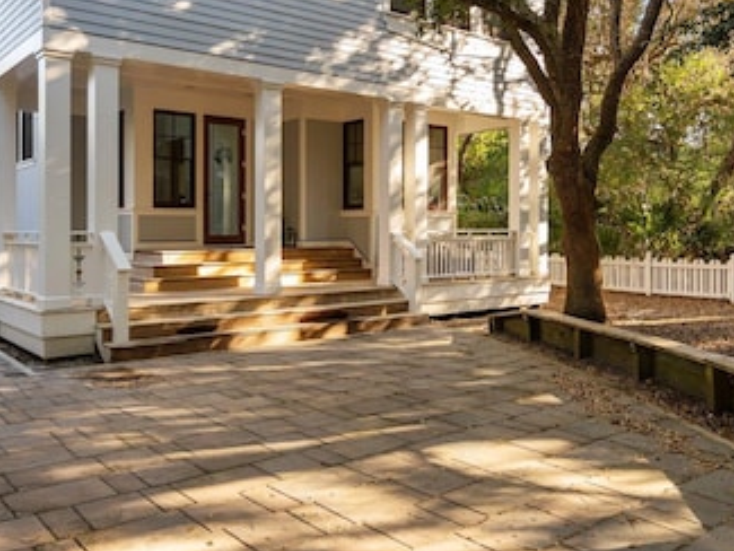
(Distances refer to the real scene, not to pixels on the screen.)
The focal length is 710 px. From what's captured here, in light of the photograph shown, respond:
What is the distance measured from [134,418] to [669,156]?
45.3 ft

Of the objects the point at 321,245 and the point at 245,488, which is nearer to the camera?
the point at 245,488

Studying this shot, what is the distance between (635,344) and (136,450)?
15.5 feet

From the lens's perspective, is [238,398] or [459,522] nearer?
[459,522]

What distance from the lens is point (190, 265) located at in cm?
983

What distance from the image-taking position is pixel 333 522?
373 cm

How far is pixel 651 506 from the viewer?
13.3 ft

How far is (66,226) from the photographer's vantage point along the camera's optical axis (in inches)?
308

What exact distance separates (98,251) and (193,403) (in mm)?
2856

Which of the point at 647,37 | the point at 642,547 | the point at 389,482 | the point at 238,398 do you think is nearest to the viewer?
the point at 642,547

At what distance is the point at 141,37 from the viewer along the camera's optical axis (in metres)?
8.15

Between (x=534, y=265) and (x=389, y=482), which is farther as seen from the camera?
(x=534, y=265)

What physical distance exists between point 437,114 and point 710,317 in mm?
5610

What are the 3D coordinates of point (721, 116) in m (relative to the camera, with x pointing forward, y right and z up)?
(15.96, 7.77, 3.55)

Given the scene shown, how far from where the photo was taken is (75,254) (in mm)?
7979

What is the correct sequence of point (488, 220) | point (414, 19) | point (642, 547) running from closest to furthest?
point (642, 547)
point (414, 19)
point (488, 220)

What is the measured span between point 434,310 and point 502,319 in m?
1.60

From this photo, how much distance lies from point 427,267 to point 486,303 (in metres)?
1.53

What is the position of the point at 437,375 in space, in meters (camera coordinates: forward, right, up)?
(7.26, 0.68, -0.97)

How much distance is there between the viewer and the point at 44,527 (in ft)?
11.6

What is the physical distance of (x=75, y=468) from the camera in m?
4.41

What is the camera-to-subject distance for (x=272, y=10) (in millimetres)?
9418

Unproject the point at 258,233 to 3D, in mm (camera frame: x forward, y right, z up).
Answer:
(9428, -1460, 575)
